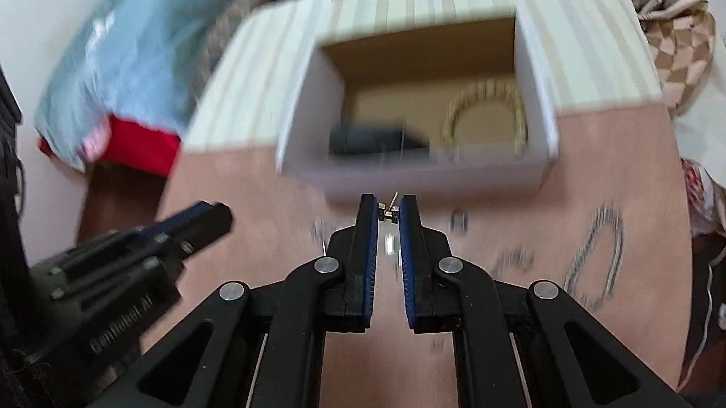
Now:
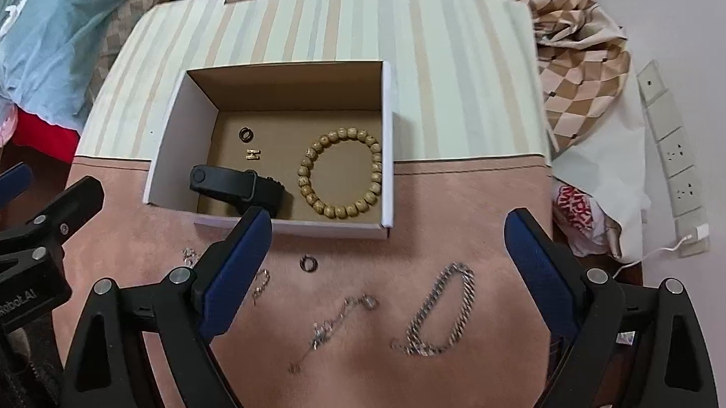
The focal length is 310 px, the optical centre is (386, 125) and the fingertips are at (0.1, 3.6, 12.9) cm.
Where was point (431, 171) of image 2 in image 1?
[570, 115]
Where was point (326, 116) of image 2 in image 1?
[457, 79]
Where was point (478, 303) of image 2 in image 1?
[629, 245]
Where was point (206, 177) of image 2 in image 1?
[349, 140]
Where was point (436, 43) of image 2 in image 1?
[548, 8]
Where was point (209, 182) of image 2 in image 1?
[353, 144]
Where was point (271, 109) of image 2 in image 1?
[400, 78]
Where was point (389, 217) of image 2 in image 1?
[554, 144]
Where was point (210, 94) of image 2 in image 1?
[339, 67]
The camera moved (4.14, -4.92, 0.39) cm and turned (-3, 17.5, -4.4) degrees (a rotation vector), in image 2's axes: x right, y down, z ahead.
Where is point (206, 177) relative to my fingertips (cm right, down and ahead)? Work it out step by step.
Same point in image 1: (349, 140)
Lens distortion: too large to triangulate
Depth by eye ~ 19.8 cm
Right of the camera ~ -13.2 cm
Down from the camera ~ 3.8 cm
Offset = (right, down, depth) - fingertips = (-13.2, 3.8, 19.8) - (0.1, 3.6, 12.9) = (-13.3, 0.2, 6.9) cm
Between the fingers? no
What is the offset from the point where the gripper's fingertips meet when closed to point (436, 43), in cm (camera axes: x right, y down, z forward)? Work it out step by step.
Same point in image 1: (548, 8)
Lens distortion: too large to triangulate
Depth by eye ~ 32.6 cm
Right of the camera ~ 5.4 cm
Down from the camera ~ -8.9 cm
Offset = (right, down, depth) - fingertips = (5.4, -8.9, 32.6) - (0.1, 3.6, 12.9) = (5.3, -12.5, 19.7) cm
Between the fingers? no
